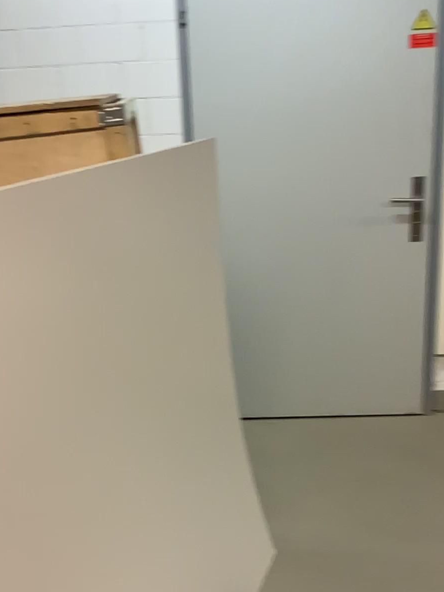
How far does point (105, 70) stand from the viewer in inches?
133

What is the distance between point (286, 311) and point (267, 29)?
1.21m

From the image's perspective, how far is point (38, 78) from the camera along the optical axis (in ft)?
11.2

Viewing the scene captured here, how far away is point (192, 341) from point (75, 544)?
768 mm

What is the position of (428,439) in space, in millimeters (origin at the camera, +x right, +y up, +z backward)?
(905, -626, -3482)

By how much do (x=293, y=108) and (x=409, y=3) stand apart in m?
0.61

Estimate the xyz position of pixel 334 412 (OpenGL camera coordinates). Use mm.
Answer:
(530, -548, -3726)

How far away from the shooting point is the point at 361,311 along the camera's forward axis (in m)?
3.62

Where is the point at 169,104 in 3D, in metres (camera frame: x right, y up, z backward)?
(-0.22, 0.81, -3.42)

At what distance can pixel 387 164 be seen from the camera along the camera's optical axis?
3.45 metres

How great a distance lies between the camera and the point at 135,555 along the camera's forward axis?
1853mm

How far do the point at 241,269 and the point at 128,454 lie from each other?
1.81m

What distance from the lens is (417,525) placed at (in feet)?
9.17

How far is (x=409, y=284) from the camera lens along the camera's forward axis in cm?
358

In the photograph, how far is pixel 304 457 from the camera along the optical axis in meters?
3.35

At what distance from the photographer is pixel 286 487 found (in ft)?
10.2

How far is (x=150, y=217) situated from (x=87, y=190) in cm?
30
